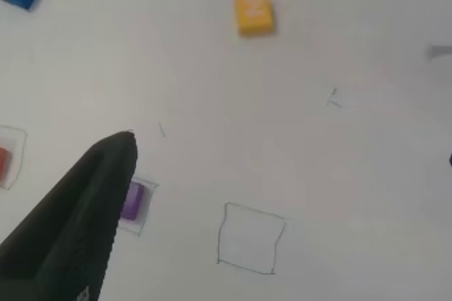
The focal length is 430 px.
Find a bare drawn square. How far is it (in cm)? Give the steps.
Position in the image: (253, 229)
Edge pixels: (242, 268), (256, 210)
Apparent span = √((256 - 242)² + (268 - 210)²) = 60 px
Actual span ≈ 4.7 cm
Distance from the camera = focal length × actual span / apparent span = 430 × 4.7 / 60 = 33.7 cm
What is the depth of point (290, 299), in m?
0.340
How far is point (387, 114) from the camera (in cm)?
36.6
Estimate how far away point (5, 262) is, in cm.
8.3
